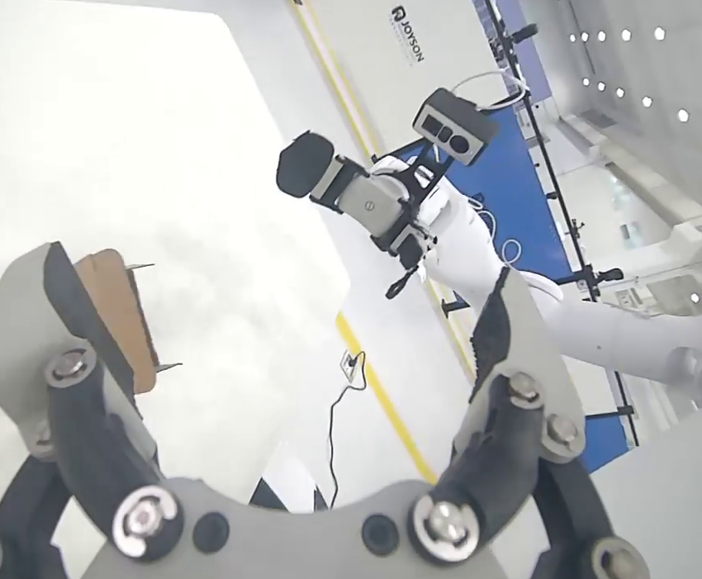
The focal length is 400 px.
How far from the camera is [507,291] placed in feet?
0.380

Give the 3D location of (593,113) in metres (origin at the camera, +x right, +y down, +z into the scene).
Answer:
(4.255, -3.076, 7.073)

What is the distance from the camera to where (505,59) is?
2.758 metres

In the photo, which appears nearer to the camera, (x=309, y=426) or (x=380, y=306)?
(x=309, y=426)

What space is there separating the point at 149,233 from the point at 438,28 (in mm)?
2950

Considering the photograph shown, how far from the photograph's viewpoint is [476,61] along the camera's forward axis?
2.703 m

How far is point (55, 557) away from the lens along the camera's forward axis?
0.070 m

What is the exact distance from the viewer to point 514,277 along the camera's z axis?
122 mm

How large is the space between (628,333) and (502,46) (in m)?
2.882

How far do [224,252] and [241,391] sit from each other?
186mm

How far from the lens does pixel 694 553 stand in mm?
310

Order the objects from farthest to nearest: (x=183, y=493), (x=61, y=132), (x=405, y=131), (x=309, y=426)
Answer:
(x=405, y=131) > (x=309, y=426) > (x=61, y=132) > (x=183, y=493)

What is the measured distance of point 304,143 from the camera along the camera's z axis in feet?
1.060

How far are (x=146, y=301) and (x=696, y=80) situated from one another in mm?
7597

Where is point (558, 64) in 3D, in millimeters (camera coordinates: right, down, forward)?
(3572, -3833, 6770)

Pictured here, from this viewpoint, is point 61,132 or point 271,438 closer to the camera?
point 61,132

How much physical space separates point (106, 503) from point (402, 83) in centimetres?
328.6

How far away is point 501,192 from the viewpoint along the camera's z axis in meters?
3.164

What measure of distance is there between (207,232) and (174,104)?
0.188 meters

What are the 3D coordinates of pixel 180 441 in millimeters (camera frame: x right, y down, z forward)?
(-176, 158, 400)

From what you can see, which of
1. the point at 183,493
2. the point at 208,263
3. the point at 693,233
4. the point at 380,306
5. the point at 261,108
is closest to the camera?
the point at 183,493

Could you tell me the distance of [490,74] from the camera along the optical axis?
273.1 centimetres
